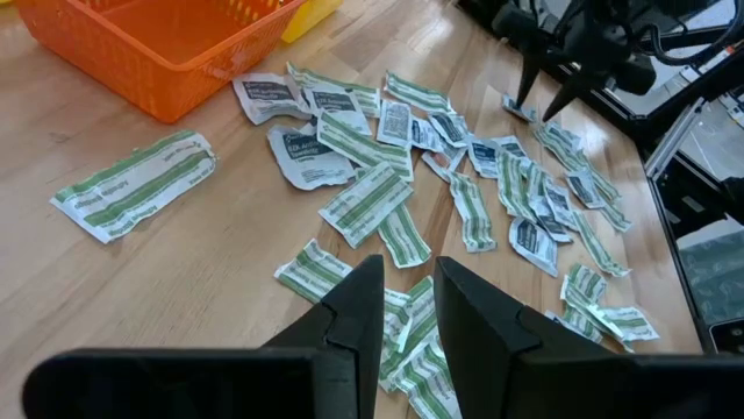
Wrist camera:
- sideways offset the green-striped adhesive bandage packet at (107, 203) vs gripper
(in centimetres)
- Left 14.8 cm
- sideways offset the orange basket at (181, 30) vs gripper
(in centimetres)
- Left 15.8 cm
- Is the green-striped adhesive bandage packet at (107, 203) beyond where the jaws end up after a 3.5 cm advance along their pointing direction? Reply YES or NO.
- YES
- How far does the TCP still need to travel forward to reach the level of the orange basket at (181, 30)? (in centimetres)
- Roughly 21.7 cm
